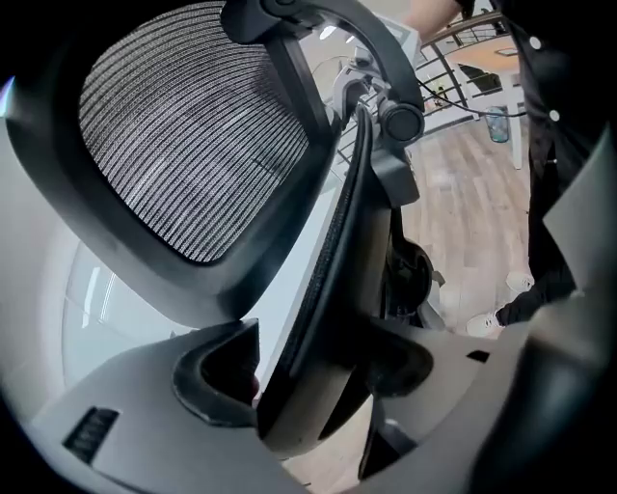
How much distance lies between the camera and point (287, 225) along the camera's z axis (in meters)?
0.149

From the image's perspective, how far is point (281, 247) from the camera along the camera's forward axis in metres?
0.144

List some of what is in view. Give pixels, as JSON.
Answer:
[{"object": "mesh headrest", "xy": [192, 135]}]
